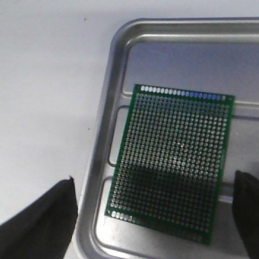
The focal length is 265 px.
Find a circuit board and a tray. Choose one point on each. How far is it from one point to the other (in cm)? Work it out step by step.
Circuit board: at (173, 162), depth ≈ 15.1 cm
Tray: at (100, 162), depth ≈ 16.1 cm
Offset across the image ≈ 4.3 cm
Depth offset = 16.1 - 15.1 = 1.0 cm
Straight-line distance = √(offset across the image² + depth offset²) = √(4.3² + 1.0²) = 4.4 cm
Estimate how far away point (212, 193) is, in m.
0.141
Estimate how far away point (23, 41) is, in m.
0.204
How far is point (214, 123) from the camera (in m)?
0.150
